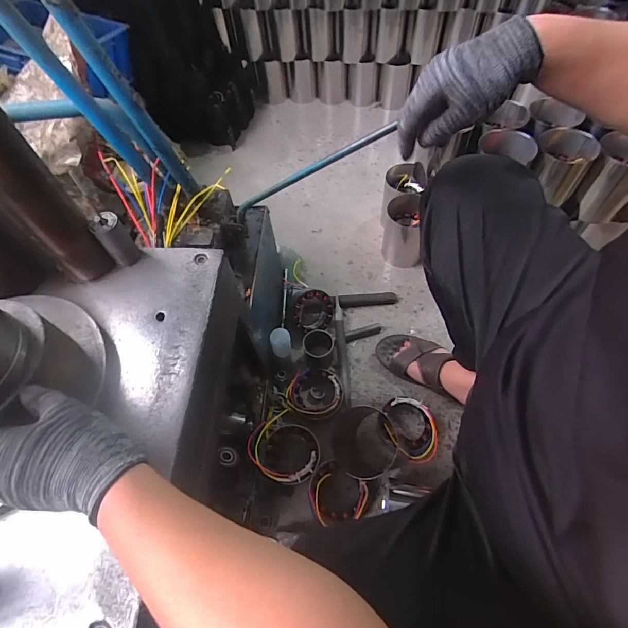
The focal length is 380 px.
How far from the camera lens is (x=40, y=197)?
43.6 centimetres

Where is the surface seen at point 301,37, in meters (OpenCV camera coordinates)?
(-0.045, -0.989, 1.363)

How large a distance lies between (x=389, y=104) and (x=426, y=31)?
9.95 inches

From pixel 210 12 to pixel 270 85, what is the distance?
11.69 inches

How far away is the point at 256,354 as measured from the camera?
78.6cm

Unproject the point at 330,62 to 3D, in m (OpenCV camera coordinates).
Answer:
(0.062, -0.936, 1.412)

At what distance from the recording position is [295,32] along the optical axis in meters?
1.344

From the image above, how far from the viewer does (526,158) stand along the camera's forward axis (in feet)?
2.761

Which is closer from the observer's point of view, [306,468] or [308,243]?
[306,468]

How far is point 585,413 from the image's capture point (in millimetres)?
300

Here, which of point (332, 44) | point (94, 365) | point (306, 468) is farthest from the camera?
point (332, 44)

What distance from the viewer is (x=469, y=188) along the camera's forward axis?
20.82 inches

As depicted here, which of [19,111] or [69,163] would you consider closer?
[19,111]

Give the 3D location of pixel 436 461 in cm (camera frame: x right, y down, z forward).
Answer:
(25.8, 31.1, 80.0)

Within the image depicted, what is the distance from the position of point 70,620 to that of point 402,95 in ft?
5.406

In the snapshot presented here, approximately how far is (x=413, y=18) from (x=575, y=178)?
0.810 meters

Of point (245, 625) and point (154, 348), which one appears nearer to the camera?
point (245, 625)

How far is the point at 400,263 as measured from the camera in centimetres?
108.5

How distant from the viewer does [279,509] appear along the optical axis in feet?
2.533

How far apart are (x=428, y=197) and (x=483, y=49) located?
0.684 ft

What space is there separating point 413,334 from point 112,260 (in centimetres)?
68.9

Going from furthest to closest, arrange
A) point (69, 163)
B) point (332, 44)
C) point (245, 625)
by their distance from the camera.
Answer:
point (332, 44), point (69, 163), point (245, 625)

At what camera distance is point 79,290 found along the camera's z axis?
1.738 ft
